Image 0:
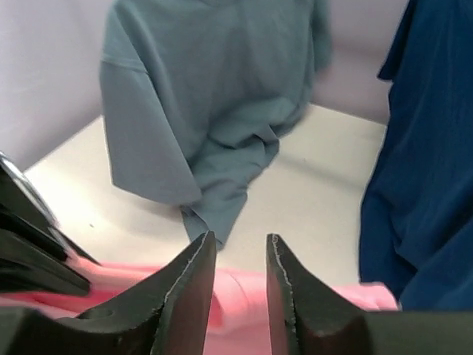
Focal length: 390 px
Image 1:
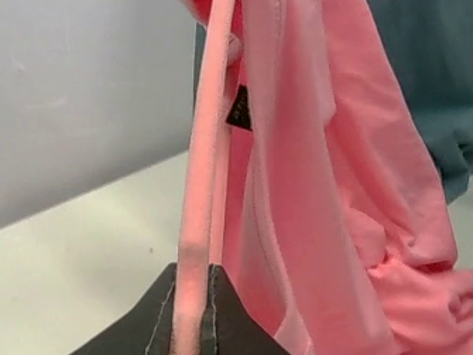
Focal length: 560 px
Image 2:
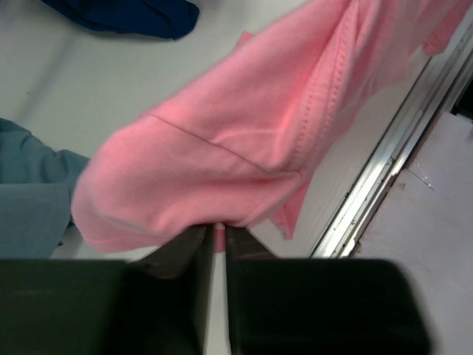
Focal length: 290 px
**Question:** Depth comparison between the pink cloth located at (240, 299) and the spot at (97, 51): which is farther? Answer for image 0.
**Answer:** the spot at (97, 51)

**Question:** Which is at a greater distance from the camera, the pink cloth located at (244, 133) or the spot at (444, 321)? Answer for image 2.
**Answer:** the pink cloth located at (244, 133)

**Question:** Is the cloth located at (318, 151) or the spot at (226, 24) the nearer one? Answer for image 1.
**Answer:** the spot at (226, 24)

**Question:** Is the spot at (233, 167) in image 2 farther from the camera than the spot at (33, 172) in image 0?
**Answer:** no

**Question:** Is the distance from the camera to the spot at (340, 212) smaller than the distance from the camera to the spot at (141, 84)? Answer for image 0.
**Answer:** no

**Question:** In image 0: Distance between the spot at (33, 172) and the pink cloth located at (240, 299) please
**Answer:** 0.78 m

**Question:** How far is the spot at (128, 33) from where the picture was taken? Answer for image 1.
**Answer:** 0.87 m

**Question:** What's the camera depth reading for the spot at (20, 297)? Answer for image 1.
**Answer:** 0.62 m

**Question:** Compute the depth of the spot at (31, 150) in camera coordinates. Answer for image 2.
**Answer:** 0.45 m

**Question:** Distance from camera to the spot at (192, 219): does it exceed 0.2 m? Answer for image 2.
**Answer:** no

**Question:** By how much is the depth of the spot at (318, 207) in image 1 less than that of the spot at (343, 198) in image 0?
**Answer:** 0.43 m

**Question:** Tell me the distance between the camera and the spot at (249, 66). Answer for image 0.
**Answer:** 0.68 m

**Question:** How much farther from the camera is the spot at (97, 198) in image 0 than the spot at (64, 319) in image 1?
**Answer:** 0.20 m

